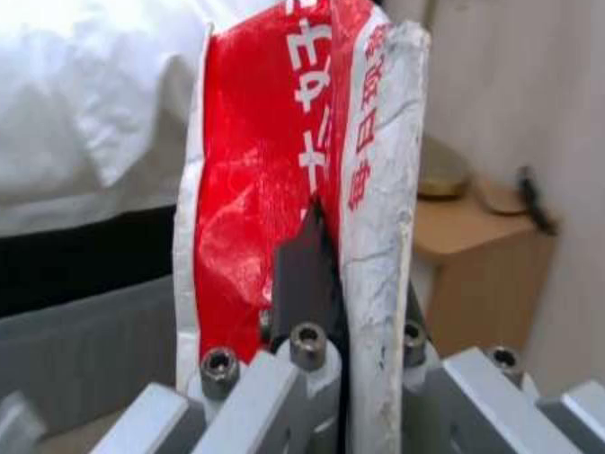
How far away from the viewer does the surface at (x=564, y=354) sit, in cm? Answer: 76.4 centimetres
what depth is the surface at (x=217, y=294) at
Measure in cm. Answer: 13.8 centimetres
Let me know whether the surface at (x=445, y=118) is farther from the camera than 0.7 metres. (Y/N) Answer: Y
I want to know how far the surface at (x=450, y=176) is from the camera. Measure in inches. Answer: 27.8 inches
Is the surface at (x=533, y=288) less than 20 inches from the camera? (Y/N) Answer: N
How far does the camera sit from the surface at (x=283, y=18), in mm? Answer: 145 millimetres
